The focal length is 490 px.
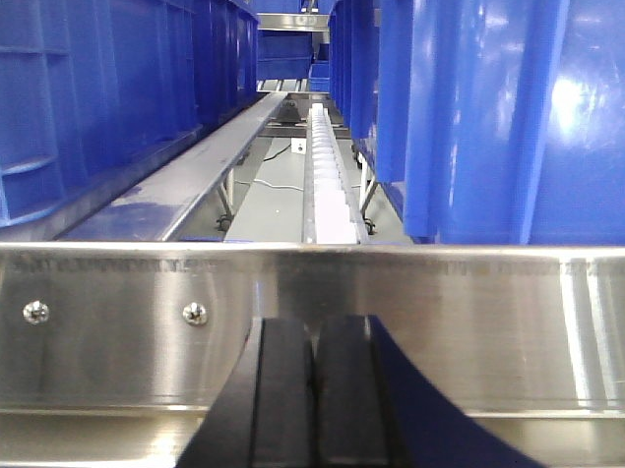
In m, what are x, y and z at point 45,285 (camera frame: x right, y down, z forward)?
(-0.105, 0.020, 0.193)

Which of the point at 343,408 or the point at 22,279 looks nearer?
the point at 343,408

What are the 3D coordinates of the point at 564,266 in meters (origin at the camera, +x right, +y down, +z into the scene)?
(0.101, 0.013, 0.198)

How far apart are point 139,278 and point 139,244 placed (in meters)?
0.014

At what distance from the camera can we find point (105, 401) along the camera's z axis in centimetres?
20.0

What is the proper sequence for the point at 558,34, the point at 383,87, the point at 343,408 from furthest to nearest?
1. the point at 383,87
2. the point at 558,34
3. the point at 343,408

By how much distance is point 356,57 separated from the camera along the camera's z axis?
524mm

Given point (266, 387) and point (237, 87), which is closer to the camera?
point (266, 387)

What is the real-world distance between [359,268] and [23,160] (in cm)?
17.0

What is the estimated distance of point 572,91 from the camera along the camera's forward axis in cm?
19.4

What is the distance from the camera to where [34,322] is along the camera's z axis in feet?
0.631

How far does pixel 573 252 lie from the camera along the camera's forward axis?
19.7 centimetres

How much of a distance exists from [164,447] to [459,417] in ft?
0.550

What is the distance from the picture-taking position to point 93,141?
11.90 inches

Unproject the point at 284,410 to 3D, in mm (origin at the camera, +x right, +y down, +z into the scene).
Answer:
(-4, 29, 80)

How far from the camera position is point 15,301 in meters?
0.192

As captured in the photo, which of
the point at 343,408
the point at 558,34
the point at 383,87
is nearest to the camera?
the point at 343,408

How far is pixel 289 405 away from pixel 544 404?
16.3 cm

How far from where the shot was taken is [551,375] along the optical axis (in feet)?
0.661

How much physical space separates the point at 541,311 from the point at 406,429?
15.0cm

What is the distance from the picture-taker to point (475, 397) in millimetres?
201

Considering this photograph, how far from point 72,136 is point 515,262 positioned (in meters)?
0.241

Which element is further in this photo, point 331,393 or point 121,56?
point 121,56
